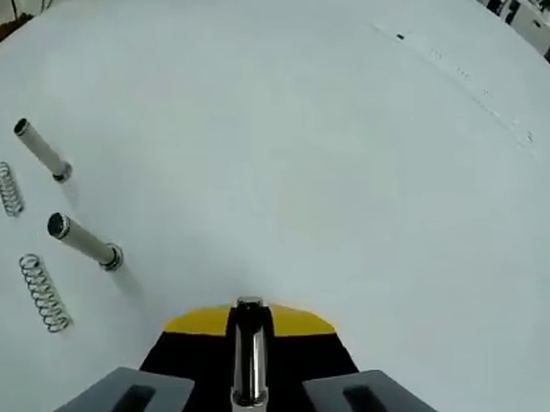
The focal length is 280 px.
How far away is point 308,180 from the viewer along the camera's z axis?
18.4 centimetres

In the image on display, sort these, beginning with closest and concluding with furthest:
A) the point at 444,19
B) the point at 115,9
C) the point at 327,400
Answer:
1. the point at 327,400
2. the point at 115,9
3. the point at 444,19

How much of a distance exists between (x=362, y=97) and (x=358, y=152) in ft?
0.211

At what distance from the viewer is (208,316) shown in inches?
3.88

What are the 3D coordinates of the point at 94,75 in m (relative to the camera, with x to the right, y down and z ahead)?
(-0.173, -0.127, 0.210)

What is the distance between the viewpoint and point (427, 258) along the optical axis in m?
0.170

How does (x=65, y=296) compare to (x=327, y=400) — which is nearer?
(x=327, y=400)

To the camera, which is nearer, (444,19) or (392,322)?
(392,322)

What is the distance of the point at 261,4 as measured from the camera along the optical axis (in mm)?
286

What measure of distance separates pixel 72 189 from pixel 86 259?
56mm

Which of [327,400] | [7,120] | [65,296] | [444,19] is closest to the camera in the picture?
[327,400]

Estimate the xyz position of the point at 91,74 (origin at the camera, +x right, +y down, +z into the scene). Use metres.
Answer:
(-0.178, -0.130, 0.211)

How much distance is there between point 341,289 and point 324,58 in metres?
0.211

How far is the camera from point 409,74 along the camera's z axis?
0.834ft

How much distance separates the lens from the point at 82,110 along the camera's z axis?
191 millimetres

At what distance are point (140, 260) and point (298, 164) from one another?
0.119 metres

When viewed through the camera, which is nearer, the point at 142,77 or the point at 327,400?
the point at 327,400

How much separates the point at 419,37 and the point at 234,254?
0.376 meters

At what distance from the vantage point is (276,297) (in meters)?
0.151

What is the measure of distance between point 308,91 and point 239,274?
0.514 feet

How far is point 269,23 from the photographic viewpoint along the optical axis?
10.45 inches

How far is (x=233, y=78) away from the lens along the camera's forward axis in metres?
0.218

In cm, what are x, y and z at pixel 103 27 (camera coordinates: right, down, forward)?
(-20.8, -22.5, 24.9)
